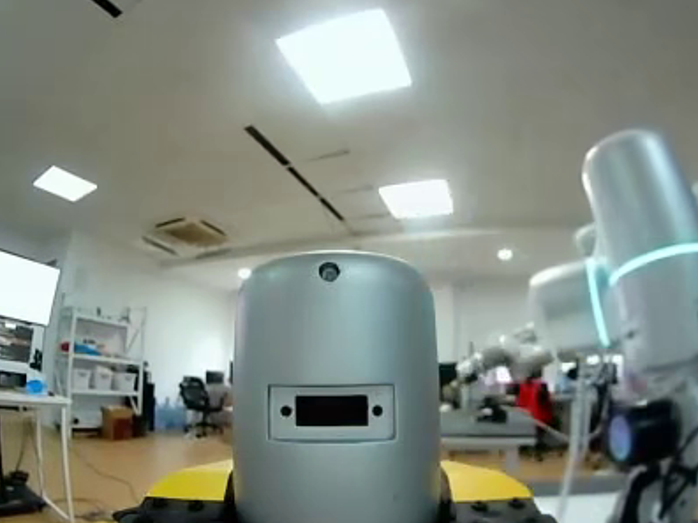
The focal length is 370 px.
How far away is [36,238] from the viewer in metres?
3.990

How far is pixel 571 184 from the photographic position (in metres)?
2.942

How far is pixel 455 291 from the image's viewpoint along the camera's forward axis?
5.054m

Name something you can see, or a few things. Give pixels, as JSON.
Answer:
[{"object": "probe", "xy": [337, 451]}]

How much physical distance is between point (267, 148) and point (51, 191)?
7.944 feet

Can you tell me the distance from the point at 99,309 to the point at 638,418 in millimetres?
5264

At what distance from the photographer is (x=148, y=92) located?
6.711ft

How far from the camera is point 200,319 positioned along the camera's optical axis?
17.891ft

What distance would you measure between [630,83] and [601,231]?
2.442 metres

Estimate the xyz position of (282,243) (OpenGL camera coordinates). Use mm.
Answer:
(-832, 230, -4675)

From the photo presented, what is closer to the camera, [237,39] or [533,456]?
[237,39]

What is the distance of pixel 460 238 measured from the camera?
413.6 cm

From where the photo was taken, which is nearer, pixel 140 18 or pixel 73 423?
pixel 140 18

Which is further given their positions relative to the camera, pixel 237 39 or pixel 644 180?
pixel 237 39

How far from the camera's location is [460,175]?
3.087 meters

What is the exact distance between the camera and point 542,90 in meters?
1.995

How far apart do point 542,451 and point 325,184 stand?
3.979m

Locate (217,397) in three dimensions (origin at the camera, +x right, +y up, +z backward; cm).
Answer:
(-188.7, -190.6, -484.8)
